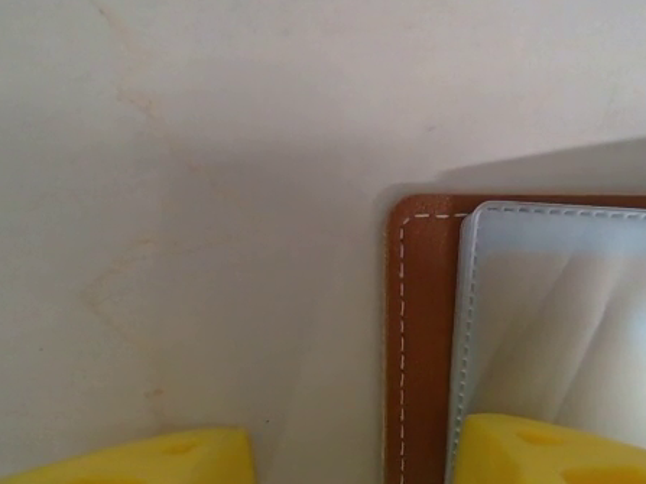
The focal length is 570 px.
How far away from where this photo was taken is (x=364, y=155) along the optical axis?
0.251 ft

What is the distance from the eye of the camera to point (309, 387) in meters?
0.082

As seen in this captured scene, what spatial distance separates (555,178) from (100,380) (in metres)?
0.069

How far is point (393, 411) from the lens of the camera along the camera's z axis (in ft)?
0.275

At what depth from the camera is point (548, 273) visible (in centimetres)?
8.1

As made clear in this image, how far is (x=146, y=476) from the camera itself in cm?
7.1

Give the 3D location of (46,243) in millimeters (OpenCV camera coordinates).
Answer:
(-35, 0, 74)

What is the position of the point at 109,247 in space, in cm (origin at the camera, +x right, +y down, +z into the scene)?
(-2.8, 0.1, 7.5)

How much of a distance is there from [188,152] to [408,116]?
2.9 cm

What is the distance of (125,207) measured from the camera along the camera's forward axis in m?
0.074

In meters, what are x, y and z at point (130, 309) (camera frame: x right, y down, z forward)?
(-0.026, 0.009, 0.077)

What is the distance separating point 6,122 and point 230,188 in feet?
0.092

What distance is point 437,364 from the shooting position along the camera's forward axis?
3.27 inches

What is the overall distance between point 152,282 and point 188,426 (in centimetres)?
2.2

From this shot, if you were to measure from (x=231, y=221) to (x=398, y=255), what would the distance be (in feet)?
0.076

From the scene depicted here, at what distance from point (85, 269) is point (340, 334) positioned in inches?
1.38

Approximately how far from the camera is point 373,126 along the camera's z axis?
76 mm

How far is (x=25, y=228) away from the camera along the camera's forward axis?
2.87 inches
